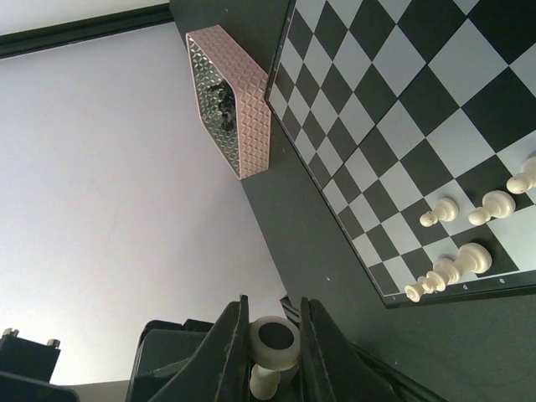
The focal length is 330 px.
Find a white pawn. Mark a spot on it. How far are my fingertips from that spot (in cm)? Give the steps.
Where the fingertips would meet: at (274, 316), depth ≈ 9.6 cm
White pawn: at (497, 203), depth ≈ 17.4 cm
Ahead = object depth - fingertip depth = 17.4 - 9.6 = 7.8 cm
Right of the fingertips ≈ 12.2 cm
Down from the fingertips ≈ -3.3 cm
Straight-line distance = √(ahead² + right² + down²) = √(7.8² + 12.2² + (-3.3)²) = 14.9 cm
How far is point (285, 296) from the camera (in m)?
0.80
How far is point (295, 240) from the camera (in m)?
0.55
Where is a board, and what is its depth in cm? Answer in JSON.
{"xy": [403, 100], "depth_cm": 21.4}
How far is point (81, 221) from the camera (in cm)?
68.0
